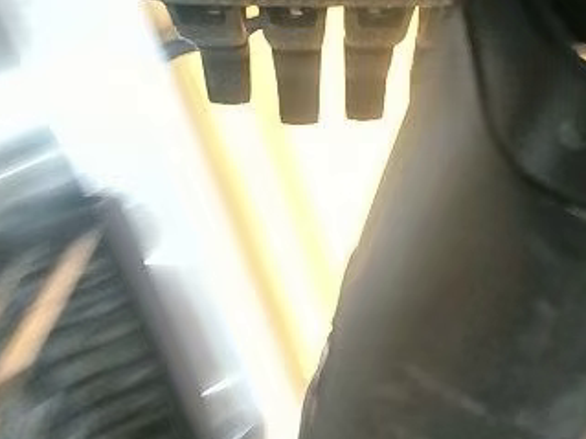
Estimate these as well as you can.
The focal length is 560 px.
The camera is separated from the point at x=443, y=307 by 6.2 centimeters.
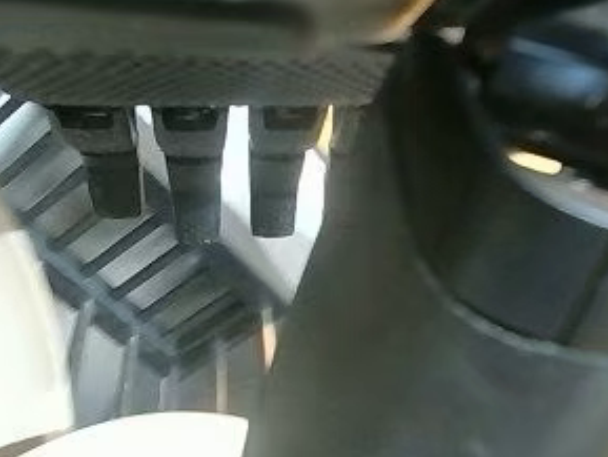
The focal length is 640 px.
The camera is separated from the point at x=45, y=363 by 20.5 centimeters.
